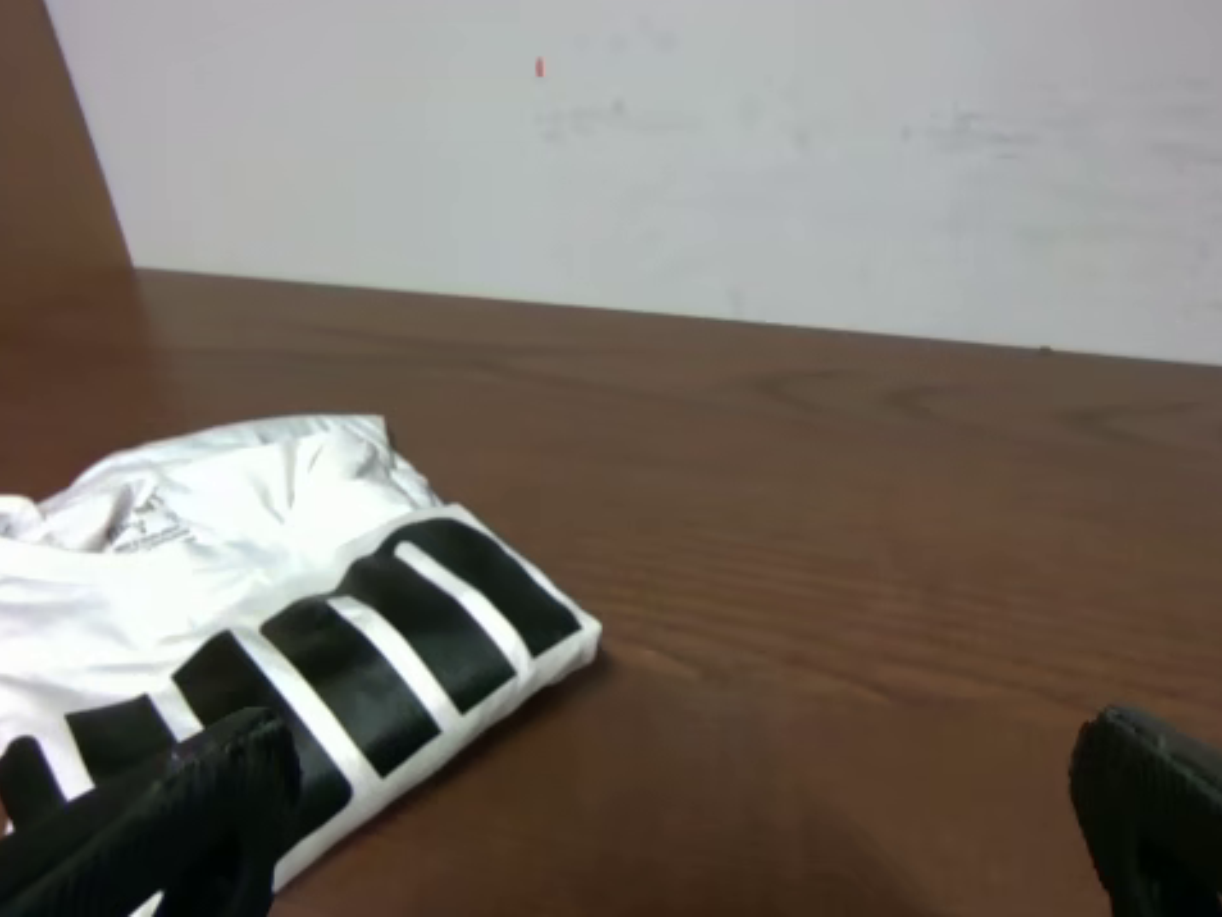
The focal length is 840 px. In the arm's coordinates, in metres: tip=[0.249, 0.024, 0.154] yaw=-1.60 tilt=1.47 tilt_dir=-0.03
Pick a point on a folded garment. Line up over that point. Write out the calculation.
Folded garment: pixel (352, 649)
Where the gripper would land: below the picture
Gap right in the picture ≈ -0.100 m
Gap up in the picture ≈ 0.127 m
Picture right, in the arm's axes = (cos(yaw), sin(yaw)) = (cos(-1.60), sin(-1.60)) = (-0.029, -1.000)
Picture up, in the arm's axes = (-sin(yaw), cos(yaw)) = (1.000, -0.029)
Move = gap right × picture right + gap up × picture up = -0.100 × (-0.029, -1.000) + 0.127 × (1.000, -0.029) = (0.130, 0.096) m
New position = tip + move = (0.249, 0.024) + (0.130, 0.096) = (0.379, 0.120) m
Distance to move = √(0.130² + 0.096²) = 0.162 m
Lined up before moving (within 0.02 m)? 0.162 ≥ 0.02, so no
